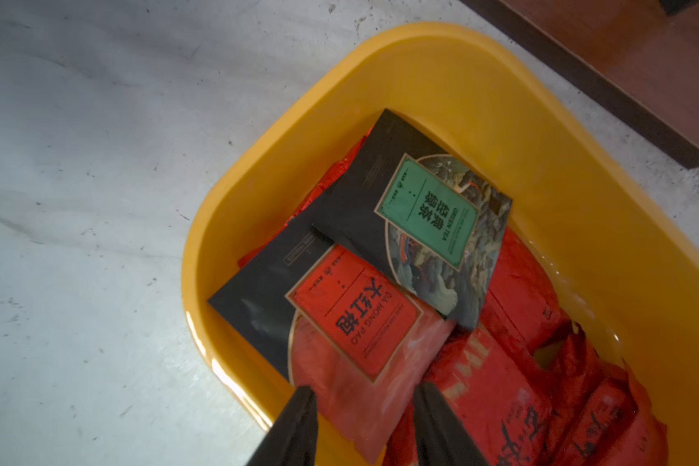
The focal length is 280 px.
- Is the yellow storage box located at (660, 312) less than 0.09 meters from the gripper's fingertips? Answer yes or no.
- No.
